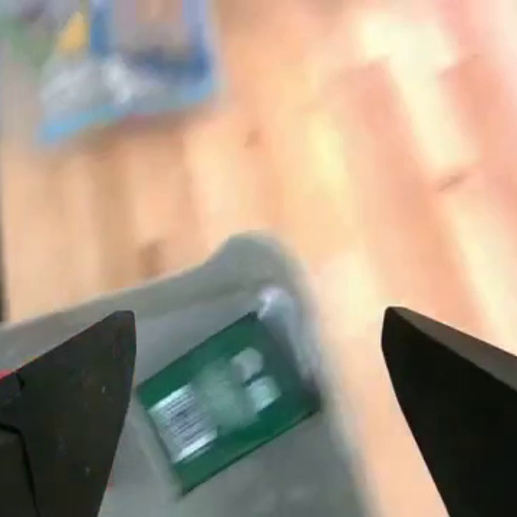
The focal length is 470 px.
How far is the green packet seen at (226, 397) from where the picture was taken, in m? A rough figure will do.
Looks like 0.23 m.
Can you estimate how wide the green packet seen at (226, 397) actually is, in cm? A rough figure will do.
Maybe 8 cm.
